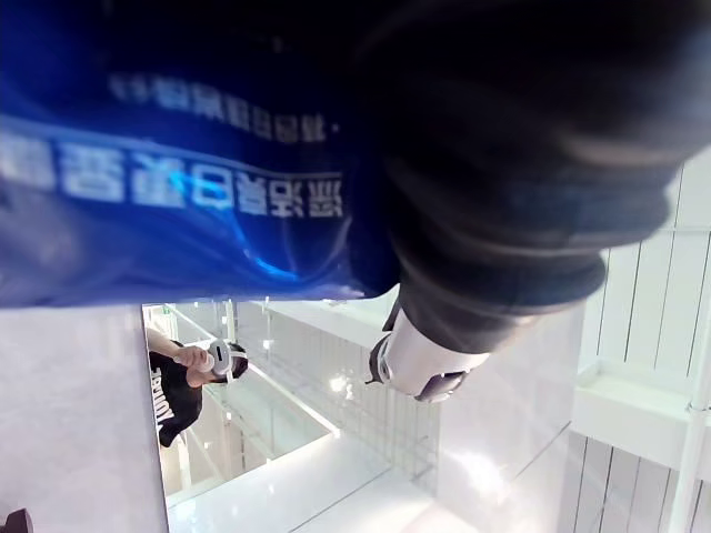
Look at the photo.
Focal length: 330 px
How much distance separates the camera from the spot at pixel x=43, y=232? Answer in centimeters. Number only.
11.3
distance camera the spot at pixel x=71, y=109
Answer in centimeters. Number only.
11.2
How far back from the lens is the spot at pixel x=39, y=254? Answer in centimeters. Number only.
11.6
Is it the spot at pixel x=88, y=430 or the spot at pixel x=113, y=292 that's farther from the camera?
spot at pixel x=88, y=430
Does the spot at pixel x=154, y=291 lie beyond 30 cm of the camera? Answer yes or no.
no
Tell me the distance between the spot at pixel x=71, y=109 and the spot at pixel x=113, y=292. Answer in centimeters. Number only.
6.8
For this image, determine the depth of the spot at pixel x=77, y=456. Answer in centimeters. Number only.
31.1
